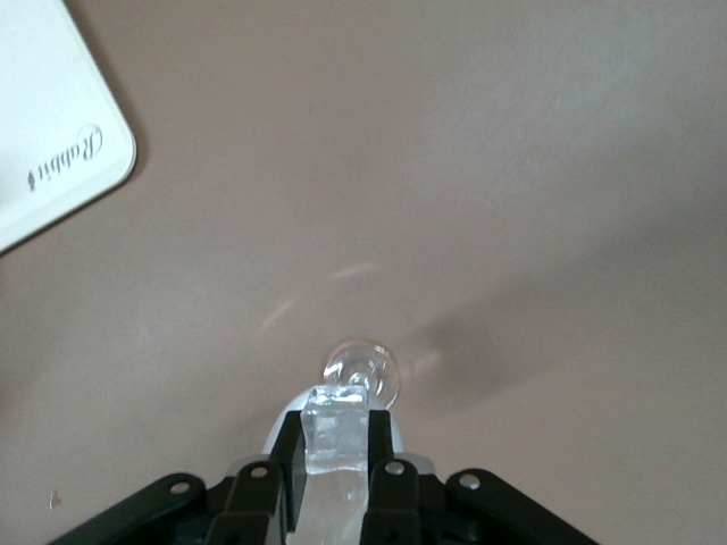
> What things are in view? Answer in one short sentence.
A white item with rounded corners and "Rabbit" printed on it, a clear round object, a tiny bit of debris and the black gripper with clear tips are on or above a plain greyish-beige surface.
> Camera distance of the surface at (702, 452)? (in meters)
From where the picture was taken, the surface at (702, 452) is about 0.370 meters away.
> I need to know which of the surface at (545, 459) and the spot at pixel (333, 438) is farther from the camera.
Looking at the surface at (545, 459) and the spot at pixel (333, 438), the one further back is the surface at (545, 459).
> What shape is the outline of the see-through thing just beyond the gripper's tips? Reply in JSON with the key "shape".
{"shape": "round"}
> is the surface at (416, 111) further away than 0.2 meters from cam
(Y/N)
Y
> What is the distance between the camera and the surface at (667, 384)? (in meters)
The surface at (667, 384) is at a depth of 0.368 meters.
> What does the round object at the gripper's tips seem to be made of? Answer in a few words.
Clear glass or plastic
